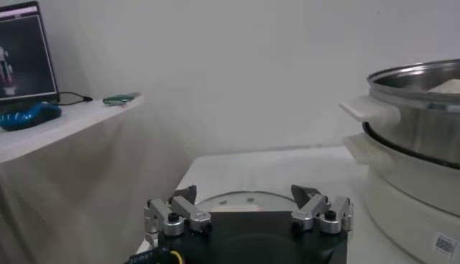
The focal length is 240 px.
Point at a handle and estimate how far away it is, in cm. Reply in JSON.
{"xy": [368, 110], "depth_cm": 28.7}
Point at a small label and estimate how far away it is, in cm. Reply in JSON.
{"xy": [444, 243], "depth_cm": 25.7}
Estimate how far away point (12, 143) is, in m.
0.302
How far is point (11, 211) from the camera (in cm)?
92.2
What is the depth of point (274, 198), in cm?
45.9
